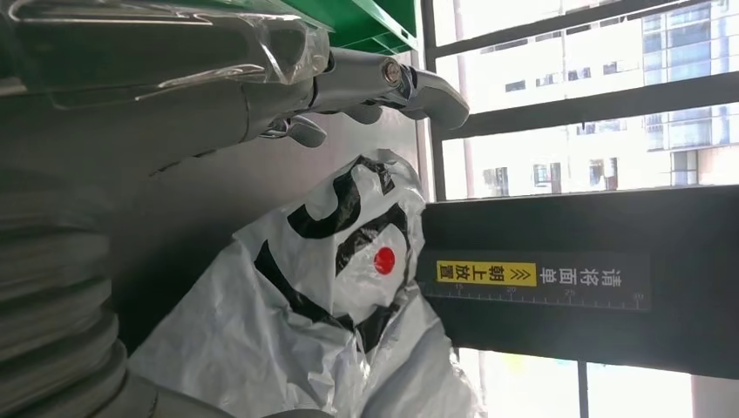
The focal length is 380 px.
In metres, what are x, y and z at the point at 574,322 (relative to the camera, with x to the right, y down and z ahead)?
(0.168, 0.092, 0.309)

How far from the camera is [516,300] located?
13.03 inches

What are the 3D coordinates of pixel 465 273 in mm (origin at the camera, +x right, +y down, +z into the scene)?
(88, 57, 353)

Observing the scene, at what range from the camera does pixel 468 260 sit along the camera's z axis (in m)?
0.351

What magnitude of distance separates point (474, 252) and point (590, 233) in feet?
0.315

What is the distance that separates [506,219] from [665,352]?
0.497 feet

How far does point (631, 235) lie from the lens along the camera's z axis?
28.7cm

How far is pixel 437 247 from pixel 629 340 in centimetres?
17.0

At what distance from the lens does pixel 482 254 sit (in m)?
0.345

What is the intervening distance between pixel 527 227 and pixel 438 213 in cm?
8.2

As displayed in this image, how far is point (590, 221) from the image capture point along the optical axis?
30.1 centimetres

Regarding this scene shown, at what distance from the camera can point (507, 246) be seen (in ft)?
1.093

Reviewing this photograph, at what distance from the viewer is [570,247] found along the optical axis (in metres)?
0.308

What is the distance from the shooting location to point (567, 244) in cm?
30.9

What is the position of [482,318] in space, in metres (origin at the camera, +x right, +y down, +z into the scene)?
(0.103, 0.098, 0.347)

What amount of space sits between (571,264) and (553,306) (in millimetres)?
40

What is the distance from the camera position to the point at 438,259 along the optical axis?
365 millimetres

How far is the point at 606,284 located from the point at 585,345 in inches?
2.13
